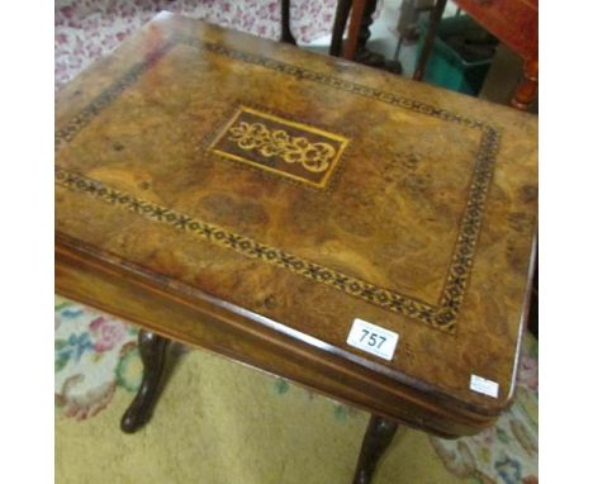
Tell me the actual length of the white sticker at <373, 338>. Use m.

0.051 meters.

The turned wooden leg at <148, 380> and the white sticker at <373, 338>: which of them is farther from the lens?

Looks like the turned wooden leg.

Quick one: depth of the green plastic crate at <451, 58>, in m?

It's roughly 1.563 meters from the lens.

